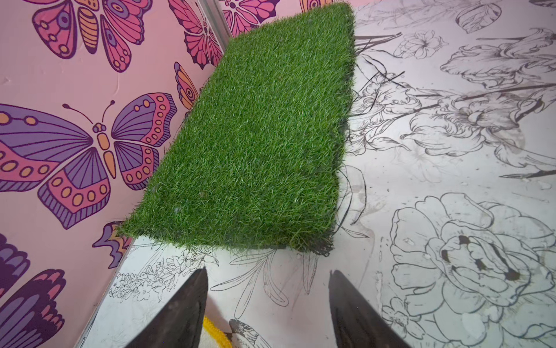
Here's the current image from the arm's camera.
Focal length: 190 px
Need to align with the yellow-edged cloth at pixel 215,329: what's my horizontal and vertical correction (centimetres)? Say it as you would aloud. five centimetres left; eleven centimetres down
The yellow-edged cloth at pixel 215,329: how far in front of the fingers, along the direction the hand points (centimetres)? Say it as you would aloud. three centimetres
